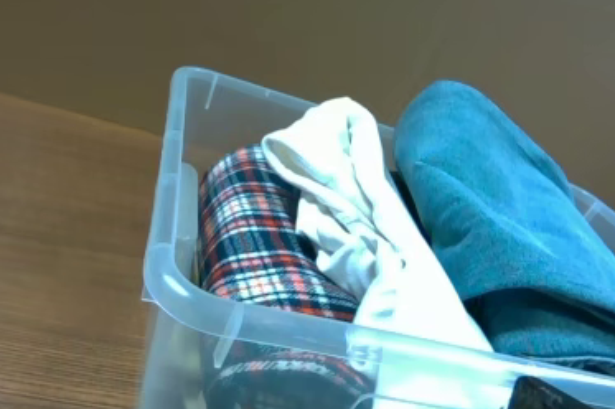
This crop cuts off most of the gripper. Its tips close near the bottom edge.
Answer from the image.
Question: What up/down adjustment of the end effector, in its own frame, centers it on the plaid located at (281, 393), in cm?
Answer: The up/down move of the end effector in its own frame that lines it up with the plaid located at (281, 393) is 8.2 centimeters down.

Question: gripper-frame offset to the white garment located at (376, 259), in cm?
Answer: You'd move 6.5 centimeters right, 7.3 centimeters down and 17.2 centimeters forward.

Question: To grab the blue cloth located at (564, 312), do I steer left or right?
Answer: I'd say right.

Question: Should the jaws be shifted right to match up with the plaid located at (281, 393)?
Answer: Yes

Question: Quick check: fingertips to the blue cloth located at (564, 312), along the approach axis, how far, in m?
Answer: 0.141 meters along the approach axis.

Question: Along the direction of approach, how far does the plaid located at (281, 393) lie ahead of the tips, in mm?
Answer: Approx. 86 millimeters.

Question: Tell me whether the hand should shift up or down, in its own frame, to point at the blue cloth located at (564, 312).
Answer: In the tool frame, the vertical direction toward the blue cloth located at (564, 312) is down.

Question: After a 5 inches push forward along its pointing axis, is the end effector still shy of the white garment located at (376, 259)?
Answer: Yes

